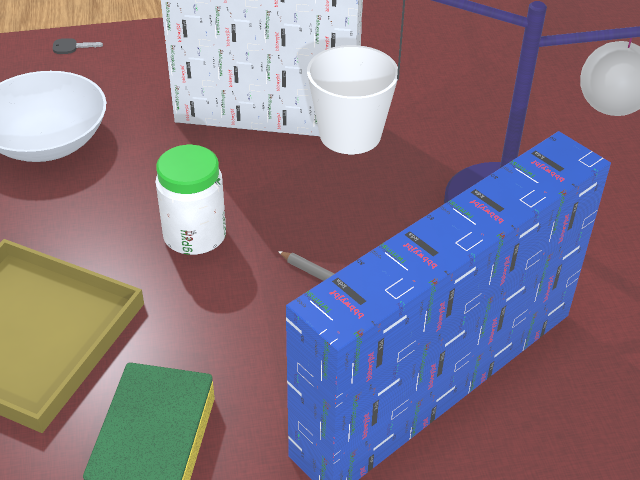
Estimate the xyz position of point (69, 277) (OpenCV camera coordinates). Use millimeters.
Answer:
(-237, 35, 947)

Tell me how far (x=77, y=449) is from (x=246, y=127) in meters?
0.434

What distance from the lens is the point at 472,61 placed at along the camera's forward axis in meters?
1.213

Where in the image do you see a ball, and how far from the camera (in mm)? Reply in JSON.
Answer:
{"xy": [613, 78], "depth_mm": 877}

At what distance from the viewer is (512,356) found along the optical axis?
882 millimetres

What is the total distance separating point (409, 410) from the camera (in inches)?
31.13

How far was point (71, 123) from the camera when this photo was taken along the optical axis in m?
1.111

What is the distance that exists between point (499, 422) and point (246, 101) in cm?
45.4

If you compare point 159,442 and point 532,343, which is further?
point 532,343

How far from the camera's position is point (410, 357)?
73.7 centimetres

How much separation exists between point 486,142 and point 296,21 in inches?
10.00

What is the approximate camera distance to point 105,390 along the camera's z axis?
2.814 feet

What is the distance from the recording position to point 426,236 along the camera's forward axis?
731 millimetres

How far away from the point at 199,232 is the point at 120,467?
259mm

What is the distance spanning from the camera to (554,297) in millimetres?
873

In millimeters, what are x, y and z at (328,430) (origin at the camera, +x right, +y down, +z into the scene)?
(6, 138, 726)

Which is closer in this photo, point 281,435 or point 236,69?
point 281,435

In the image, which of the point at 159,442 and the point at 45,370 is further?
the point at 45,370

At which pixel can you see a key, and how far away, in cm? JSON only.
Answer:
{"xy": [71, 45], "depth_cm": 122.2}
